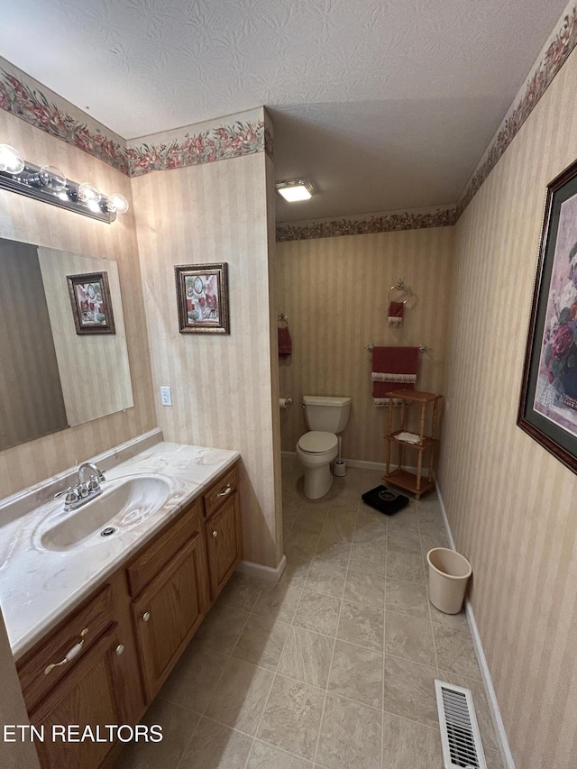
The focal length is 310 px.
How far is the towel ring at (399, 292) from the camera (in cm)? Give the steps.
Edge pixels: (387, 295), (411, 295)
Real span: about 21.8 cm
Apparent span = 411 - 387 = 24 px
Distance = focal length * real span / apparent span = 310 * 21.8 / 24 = 281.6 cm
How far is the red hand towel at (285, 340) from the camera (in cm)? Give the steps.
Edge pixels: (284, 326), (285, 358)
Real span: about 33.0 cm
Apparent span = sqrt((285 - 284)^2 + (358 - 326)^2) = 32 px
Distance = focal length * real span / apparent span = 310 * 33.0 / 32 = 319.7 cm
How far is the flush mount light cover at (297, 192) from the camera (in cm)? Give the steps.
Edge pixels: (278, 194), (314, 187)
Real span: about 25.4 cm
Apparent span = sqrt((314 - 278)^2 + (194 - 187)^2) = 37 px
Distance = focal length * real span / apparent span = 310 * 25.4 / 37 = 212.8 cm
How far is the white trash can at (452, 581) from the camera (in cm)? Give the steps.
Edge pixels: (449, 548), (451, 615)
Real span: about 36.0 cm
Apparent span = sqrt((451 - 449)^2 + (615 - 548)^2) = 67 px
Distance = focal length * real span / apparent span = 310 * 36.0 / 67 = 166.6 cm
